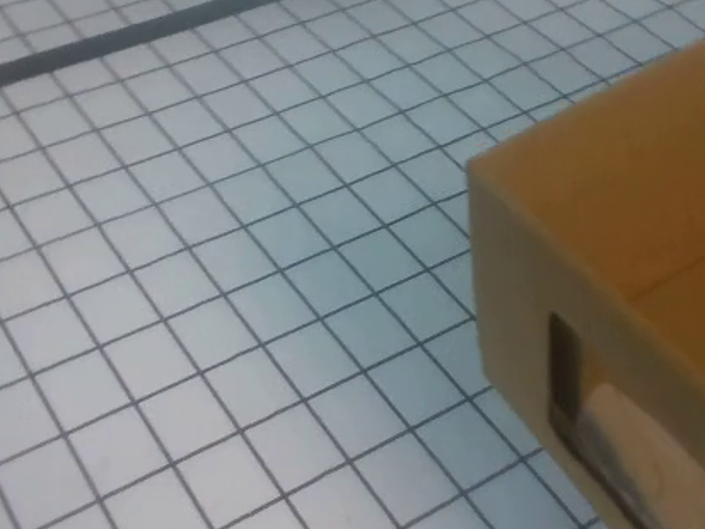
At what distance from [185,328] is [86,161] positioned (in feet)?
0.549

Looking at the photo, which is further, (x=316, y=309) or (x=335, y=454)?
(x=316, y=309)

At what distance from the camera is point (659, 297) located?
0.440 m

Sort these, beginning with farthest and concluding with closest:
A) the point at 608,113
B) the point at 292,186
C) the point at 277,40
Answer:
1. the point at 277,40
2. the point at 292,186
3. the point at 608,113

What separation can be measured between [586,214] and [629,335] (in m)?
0.088

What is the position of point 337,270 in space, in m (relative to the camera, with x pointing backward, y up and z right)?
(-0.638, -0.004, -0.010)

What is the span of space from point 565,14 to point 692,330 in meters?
0.500

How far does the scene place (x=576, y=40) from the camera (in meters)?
0.839

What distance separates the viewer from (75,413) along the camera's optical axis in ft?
1.815

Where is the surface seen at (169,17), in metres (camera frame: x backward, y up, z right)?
(-0.829, 0.196, -0.144)

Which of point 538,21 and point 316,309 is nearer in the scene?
point 316,309

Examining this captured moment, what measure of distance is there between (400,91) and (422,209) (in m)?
0.133

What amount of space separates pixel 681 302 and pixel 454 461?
0.527 feet

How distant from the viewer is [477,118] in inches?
29.74

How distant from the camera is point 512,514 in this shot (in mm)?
517

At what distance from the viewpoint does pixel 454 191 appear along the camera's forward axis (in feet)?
2.282

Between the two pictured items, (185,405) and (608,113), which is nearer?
(608,113)

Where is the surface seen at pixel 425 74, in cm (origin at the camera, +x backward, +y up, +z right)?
(-79.4, 14.7, 5.7)

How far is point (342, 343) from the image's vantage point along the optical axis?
23.40 inches

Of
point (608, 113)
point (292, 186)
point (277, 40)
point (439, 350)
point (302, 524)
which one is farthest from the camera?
point (277, 40)

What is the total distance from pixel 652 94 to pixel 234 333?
0.303 metres

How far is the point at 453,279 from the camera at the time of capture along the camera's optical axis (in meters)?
0.636

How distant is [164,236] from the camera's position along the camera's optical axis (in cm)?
65.2
